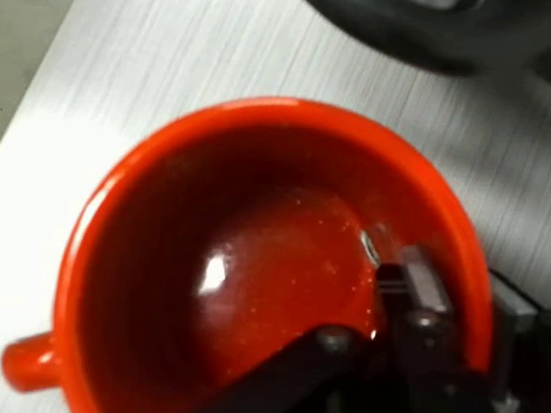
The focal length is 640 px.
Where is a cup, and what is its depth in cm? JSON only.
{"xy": [274, 253], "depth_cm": 20.7}
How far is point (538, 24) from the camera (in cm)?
12.6
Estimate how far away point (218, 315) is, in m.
0.21
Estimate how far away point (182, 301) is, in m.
0.20
